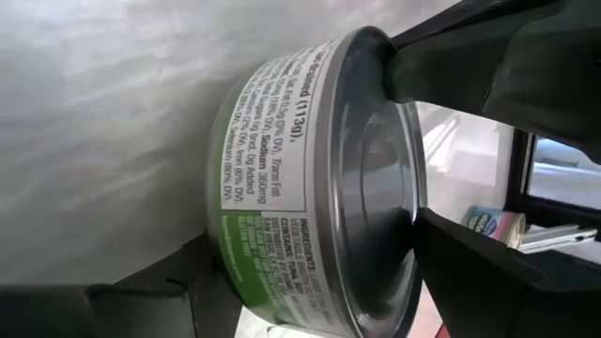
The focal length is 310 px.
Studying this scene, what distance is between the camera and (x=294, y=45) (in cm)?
10.7

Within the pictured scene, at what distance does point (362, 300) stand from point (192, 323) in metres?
0.038

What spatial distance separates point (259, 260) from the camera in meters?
0.069

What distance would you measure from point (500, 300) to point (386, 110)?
0.182 feet

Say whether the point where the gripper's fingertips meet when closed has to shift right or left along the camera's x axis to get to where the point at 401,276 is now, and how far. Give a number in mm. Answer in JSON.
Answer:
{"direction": "right", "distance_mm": 20}

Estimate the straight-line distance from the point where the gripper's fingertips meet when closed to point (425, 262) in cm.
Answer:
3.3

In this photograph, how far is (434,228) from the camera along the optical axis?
88 mm

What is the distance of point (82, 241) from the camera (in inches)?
2.82

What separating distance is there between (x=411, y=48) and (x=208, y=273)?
0.285ft

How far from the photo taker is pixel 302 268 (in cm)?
6.6

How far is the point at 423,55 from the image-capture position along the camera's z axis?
9.4 centimetres

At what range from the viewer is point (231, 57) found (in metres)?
0.090

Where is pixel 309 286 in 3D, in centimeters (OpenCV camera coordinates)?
(0.1, 2.5, 6.7)

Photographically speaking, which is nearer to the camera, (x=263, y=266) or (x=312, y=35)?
(x=263, y=266)

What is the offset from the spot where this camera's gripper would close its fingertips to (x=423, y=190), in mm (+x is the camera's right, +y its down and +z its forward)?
(34, -12, 2)

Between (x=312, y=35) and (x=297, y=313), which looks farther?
(x=312, y=35)

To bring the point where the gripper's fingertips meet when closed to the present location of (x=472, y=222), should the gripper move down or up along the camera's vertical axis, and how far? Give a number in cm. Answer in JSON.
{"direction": "down", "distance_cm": 3.0}

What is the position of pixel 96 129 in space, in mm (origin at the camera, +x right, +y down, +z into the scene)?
(-47, -10, 69)

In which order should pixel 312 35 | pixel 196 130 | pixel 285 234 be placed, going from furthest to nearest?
pixel 312 35 → pixel 196 130 → pixel 285 234

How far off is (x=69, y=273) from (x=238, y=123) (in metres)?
0.053

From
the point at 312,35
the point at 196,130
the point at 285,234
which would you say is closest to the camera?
the point at 285,234

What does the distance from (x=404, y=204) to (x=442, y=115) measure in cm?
13.4

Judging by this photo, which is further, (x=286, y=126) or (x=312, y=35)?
(x=312, y=35)

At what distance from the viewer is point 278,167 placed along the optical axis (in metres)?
0.066

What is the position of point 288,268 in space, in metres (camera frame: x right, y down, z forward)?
(-0.003, 0.021, 0.067)

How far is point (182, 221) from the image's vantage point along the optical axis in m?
0.090

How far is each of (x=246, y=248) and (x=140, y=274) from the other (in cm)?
2.2
